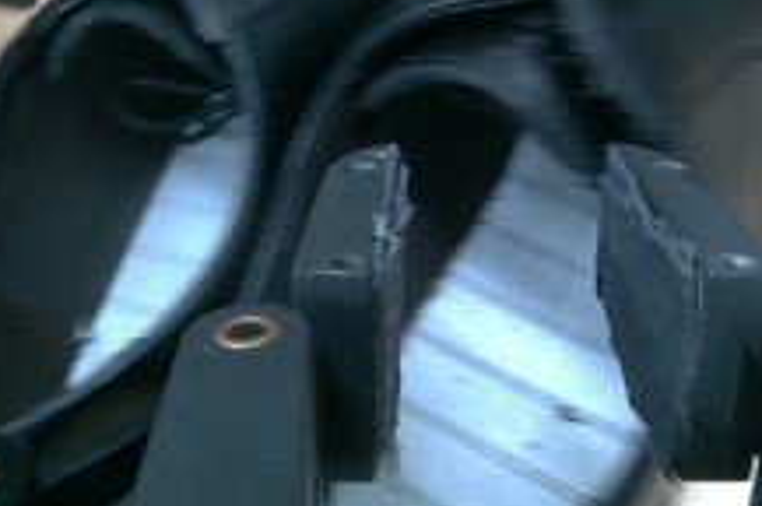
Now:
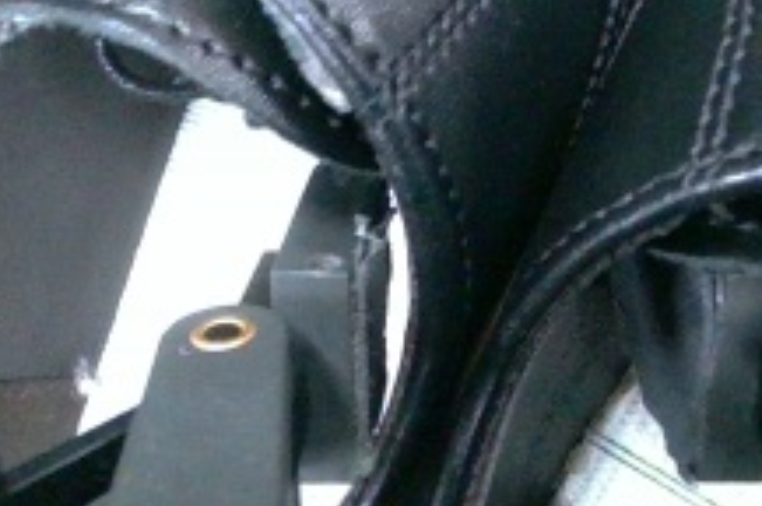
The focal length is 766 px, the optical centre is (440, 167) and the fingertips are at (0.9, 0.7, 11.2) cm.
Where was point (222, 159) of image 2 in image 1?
[185, 215]
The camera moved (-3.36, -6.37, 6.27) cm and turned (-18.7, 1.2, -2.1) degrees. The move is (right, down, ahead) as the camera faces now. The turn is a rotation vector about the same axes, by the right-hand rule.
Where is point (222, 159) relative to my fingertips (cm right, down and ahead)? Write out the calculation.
Match in image 1: (185, 215)
Lens distortion: small
Without the rotation = (185, 215) rotated by (18.7, -1.2, 2.1) degrees = (160, -51)
Disparity in y = -51 − 159 = -210 px
Pixels from centre = -51 − 167 = -218 px
Depth = (focal length × move down − pixels from centre × move ahead) / disparity = (766 × (-6.37) − (-218) × 6.27) / (-210) = (-4879.42 − (-1366.86)) / (-210) = -3512.56 / (-210) = 16.7 cm
Right of the camera = (x − centre x) × depth / focal length = (222 − 440) × 16.7 / 766 = -4.8 cm
Down from the camera = (y − centre y) × depth / focal length = (159 − 167) × 16.7 / 766 = -0.2 cm
Offset = (right, down, depth) − fingertips = (-4.8, -0.2, 16.7) − (0.9, 0.7, 11.2) = (-5.7, -0.9, 5.5) cm
Is that point where the fingertips would close? no
